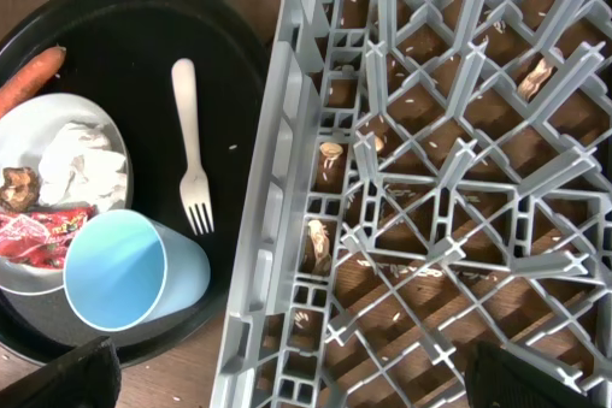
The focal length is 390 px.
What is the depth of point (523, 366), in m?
0.077
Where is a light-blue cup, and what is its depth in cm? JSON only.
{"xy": [136, 272], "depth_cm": 30.8}
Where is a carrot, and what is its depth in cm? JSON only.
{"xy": [23, 84], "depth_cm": 38.0}
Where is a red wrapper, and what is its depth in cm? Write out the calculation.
Location: (29, 236)
Opposite edges: (36, 212), (36, 267)
Apparent size = 267 - 212 = 55 px
True size ≈ 5.0 cm
Depth = focal length × true size / apparent size = 390 × 5.0 / 55 = 35.5 cm
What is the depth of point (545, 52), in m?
0.271
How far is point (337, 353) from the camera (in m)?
0.284
